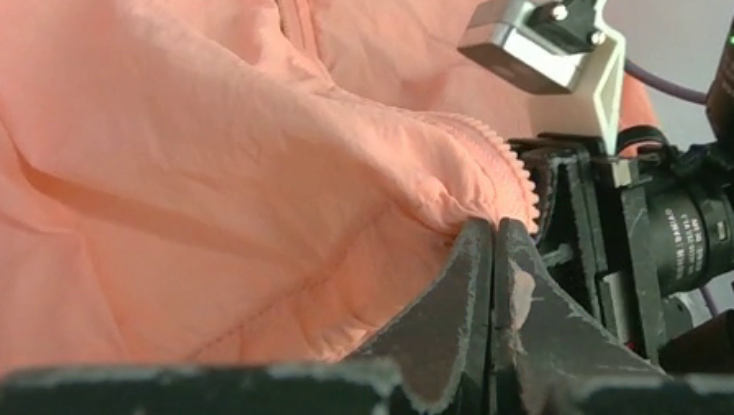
Query: Along the viewing direction, how far away is the spot at (x=618, y=282) in cm? Roughly is fine.
Result: About 24 cm.
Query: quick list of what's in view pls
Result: zippered garment, dark gripper jaws, camera lens, metal bracket, cable
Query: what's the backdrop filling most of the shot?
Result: peach-pink fabric
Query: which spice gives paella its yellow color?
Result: saffron
Query: Is the jacket located at (x=45, y=81) further back in the scene than the spot at (x=326, y=164)? Return a boolean.
Result: true
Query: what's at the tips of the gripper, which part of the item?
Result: the edge by the zipper teeth
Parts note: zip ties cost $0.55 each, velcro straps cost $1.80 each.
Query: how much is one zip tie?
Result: $0.55
